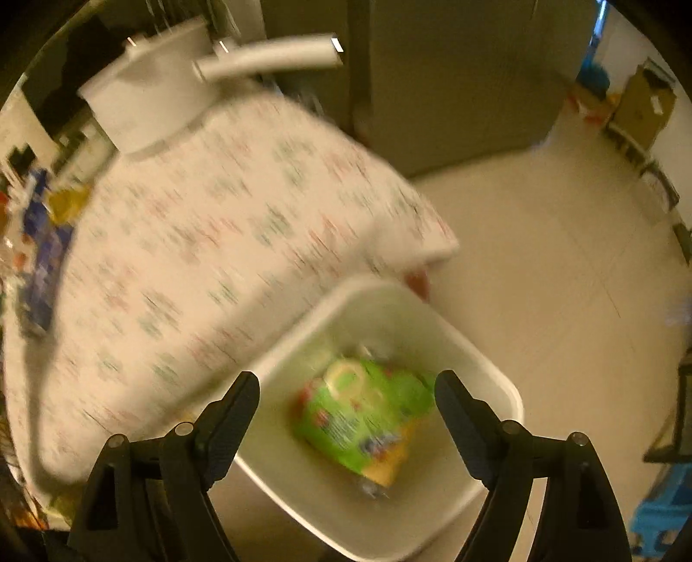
[request] Which is closer: the spot at pixel 156,277, the spot at pixel 218,121?
[A] the spot at pixel 156,277
[B] the spot at pixel 218,121
[reply] A
[request] The spot at pixel 218,121 and the spot at pixel 356,453: distance?
[A] 32.2cm
[B] 50.0cm
[reply] B
[request] What's the as-the-crow-flies distance from the spot at pixel 156,277 to the spot at pixel 460,284?
[A] 79.4cm
[B] 53.4cm
[C] 36.0cm
[reply] B
[request] How far does the spot at pixel 299,478 lie from the point of view of this shot?
[A] 22.0cm
[B] 10.5cm
[reply] A
[request] From this vantage point, how far off is the spot at pixel 460,284?
[A] 32.5cm
[B] 87.5cm
[C] 53.3cm
[D] 143.8cm
[reply] C
[request] How far away from the viewer does the spot at pixel 358,243 sit?
[A] 22.4cm
[B] 47.9cm
[reply] A
[request] Where along the depth axis is the spot at pixel 356,453, counting from the camera?
[A] 27.1cm
[B] 118.0cm
[C] 72.3cm
[D] 44.2cm
[reply] A
[request] how about the spot at pixel 470,410, is it farther than 5.3cm from the camera
[A] Yes
[B] No
[reply] A
